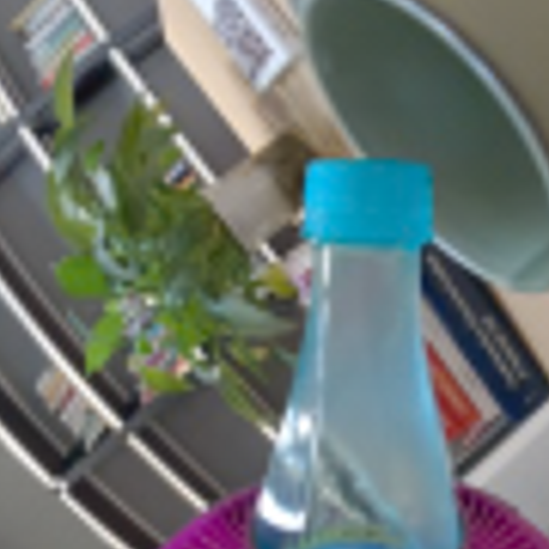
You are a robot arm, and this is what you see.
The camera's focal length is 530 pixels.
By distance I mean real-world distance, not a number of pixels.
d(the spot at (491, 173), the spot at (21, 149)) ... 208.5 centimetres
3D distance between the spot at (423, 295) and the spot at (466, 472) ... 196.9 centimetres
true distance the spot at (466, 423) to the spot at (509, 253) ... 35.8 centimetres
